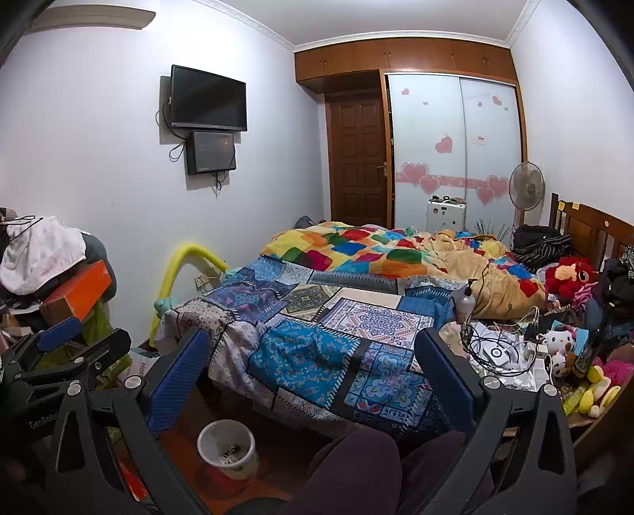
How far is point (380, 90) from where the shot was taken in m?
2.456

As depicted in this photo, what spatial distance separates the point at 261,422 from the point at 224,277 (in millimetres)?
732

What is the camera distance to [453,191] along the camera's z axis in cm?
207.4

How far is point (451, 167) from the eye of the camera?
78.95 inches

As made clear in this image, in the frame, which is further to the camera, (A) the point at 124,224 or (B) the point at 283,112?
(B) the point at 283,112

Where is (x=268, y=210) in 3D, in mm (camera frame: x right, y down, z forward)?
(-383, -482, 2220)

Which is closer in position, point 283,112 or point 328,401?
point 328,401

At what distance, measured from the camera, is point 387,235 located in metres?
1.447

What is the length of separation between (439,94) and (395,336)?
8.041 feet

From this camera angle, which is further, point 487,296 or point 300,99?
point 300,99

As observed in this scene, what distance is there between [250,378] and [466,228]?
242.5 cm

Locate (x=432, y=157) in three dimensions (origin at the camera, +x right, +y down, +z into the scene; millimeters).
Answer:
(1219, -1048, 2054)

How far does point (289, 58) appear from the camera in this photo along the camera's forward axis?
2.073m

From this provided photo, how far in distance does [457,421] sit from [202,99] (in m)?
1.752

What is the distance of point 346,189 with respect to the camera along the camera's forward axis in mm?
3194

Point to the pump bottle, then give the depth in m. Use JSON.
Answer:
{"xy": [465, 303], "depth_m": 0.688}

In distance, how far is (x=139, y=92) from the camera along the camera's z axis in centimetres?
85.9

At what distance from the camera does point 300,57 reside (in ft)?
7.010
